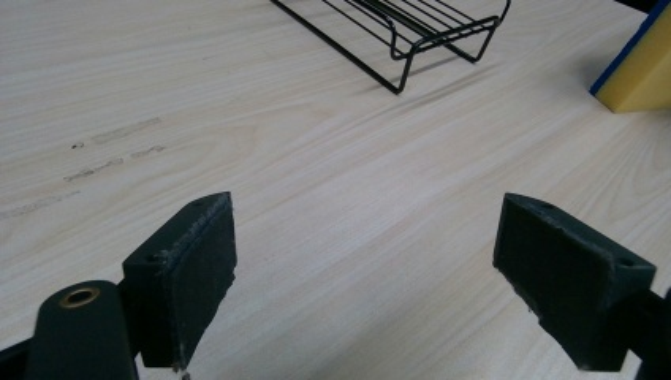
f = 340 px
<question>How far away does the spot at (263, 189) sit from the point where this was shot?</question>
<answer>around 19.9 cm</answer>
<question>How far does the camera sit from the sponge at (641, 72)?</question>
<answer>around 27.7 cm</answer>
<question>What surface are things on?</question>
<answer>A light wood-grain surface.</answer>
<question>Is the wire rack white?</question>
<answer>No, it's black.</answer>
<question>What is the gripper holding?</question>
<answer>The gripper isn't holding anything.</answer>
